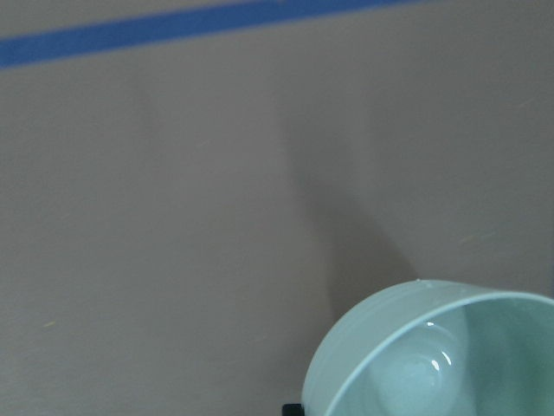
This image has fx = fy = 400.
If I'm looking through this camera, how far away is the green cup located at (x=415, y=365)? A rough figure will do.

0.19m.

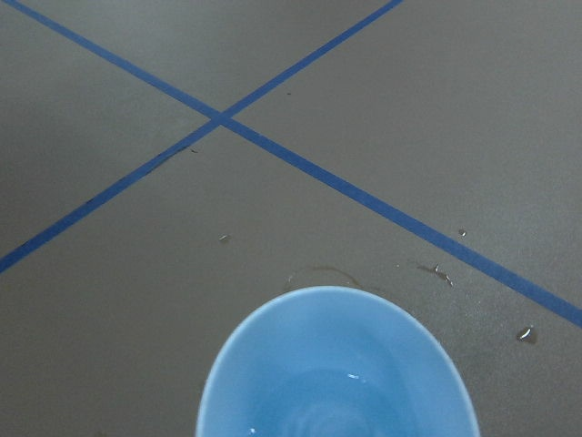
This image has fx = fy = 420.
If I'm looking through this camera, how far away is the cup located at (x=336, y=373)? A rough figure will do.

0.18m.

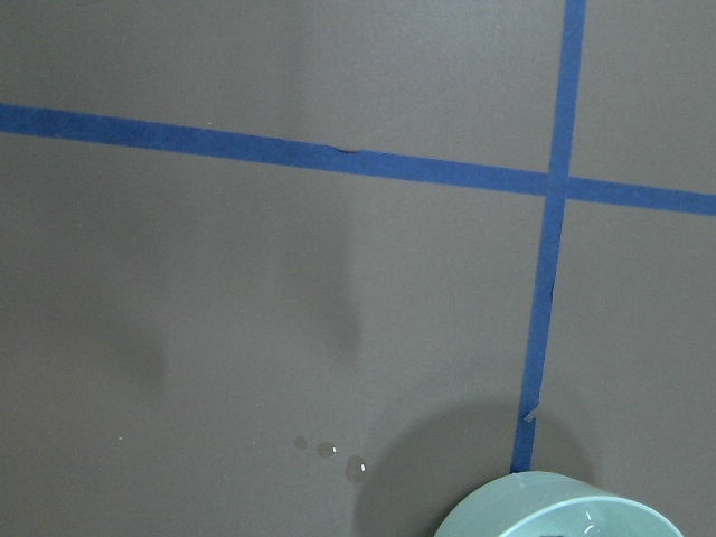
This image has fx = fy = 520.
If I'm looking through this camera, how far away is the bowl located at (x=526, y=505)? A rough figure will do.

0.20m.

